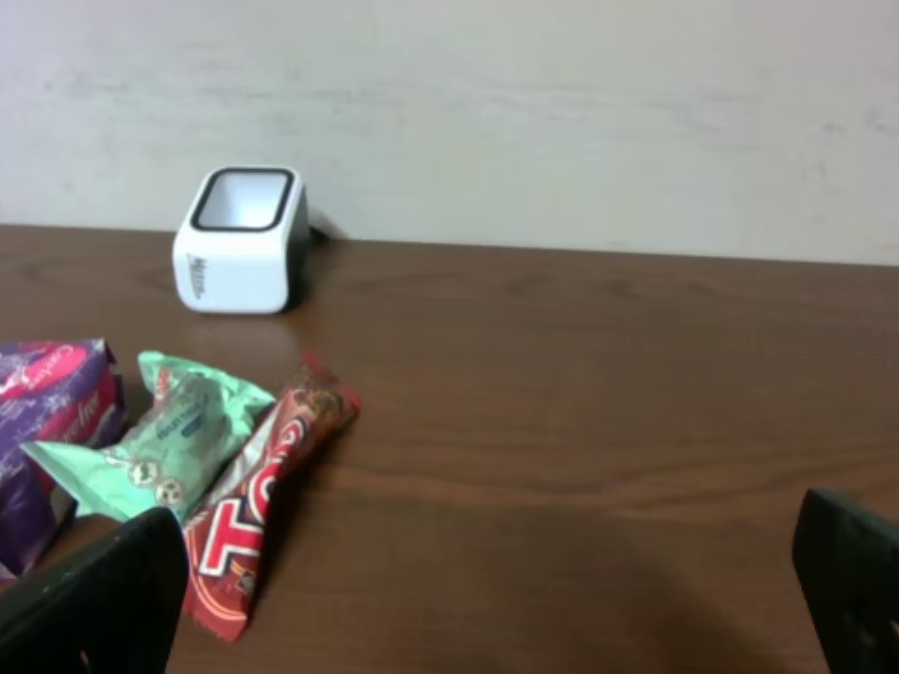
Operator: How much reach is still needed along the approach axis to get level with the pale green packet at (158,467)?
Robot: 15.9 centimeters.
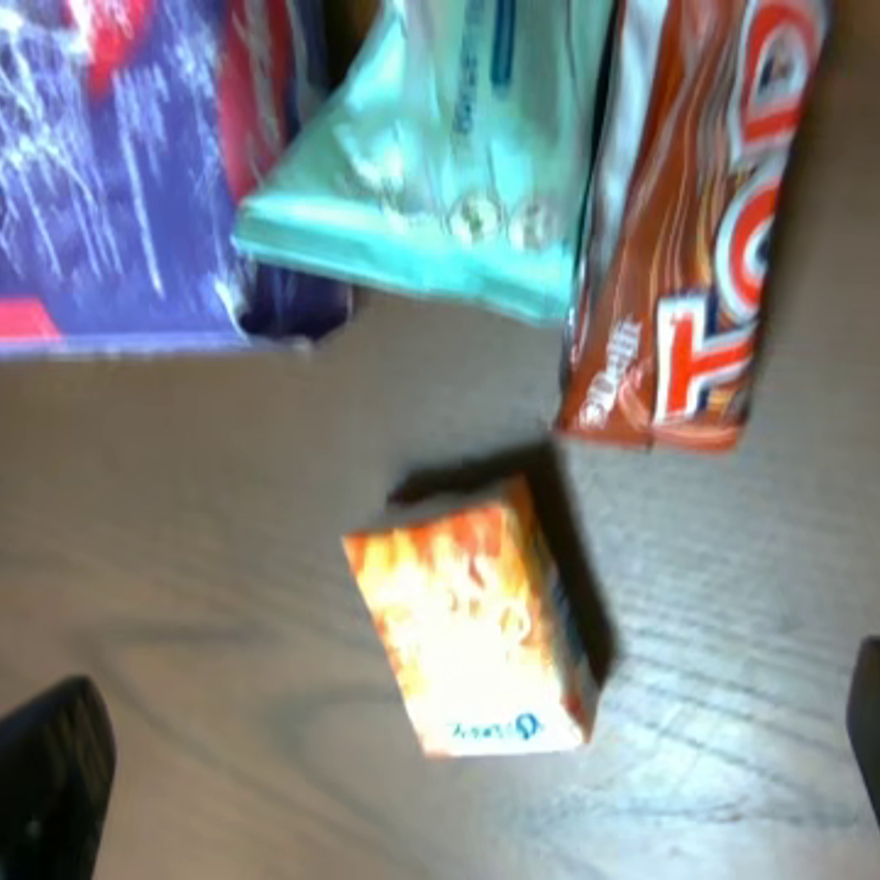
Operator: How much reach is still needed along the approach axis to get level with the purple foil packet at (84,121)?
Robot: 12.1 centimeters.
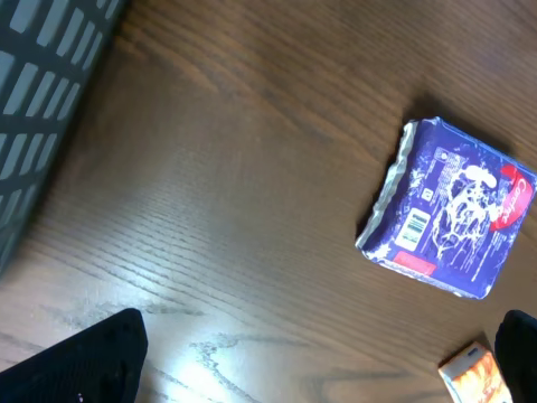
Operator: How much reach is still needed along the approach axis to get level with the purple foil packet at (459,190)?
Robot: 20.3 centimeters.
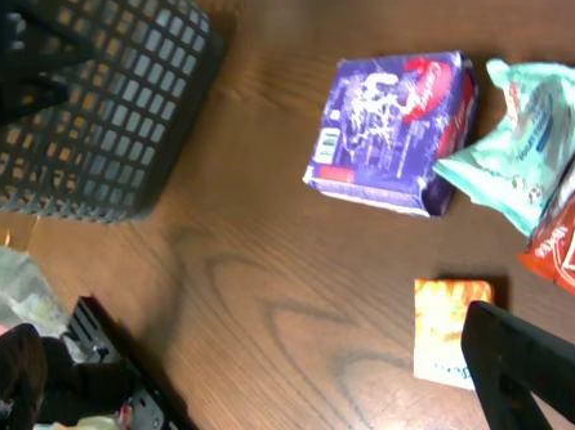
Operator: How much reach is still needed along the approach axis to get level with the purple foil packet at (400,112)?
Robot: 26.8 centimeters.
